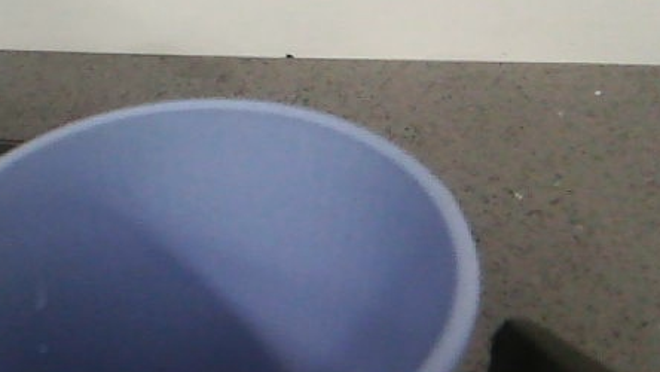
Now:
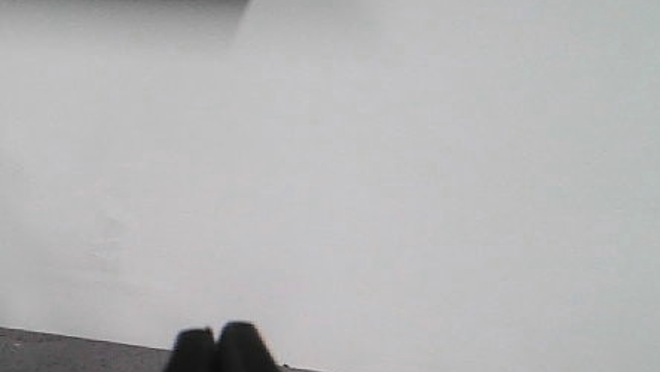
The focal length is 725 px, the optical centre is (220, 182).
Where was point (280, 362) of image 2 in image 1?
[278, 52]
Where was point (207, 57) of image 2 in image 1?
out of view
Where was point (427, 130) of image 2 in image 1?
out of view
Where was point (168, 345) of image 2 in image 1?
[128, 48]
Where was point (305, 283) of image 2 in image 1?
out of view
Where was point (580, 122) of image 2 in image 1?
out of view
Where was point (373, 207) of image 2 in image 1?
out of view
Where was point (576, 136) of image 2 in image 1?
out of view
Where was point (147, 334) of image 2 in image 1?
[97, 34]
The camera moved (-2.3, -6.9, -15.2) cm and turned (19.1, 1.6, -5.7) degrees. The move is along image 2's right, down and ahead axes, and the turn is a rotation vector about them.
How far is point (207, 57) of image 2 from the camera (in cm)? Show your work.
Same point in image 1: out of view, so can't triangulate
Estimated depth: about 50.6 cm
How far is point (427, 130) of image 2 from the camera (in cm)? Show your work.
Same point in image 1: out of view, so can't triangulate
Estimated depth: about 49.8 cm
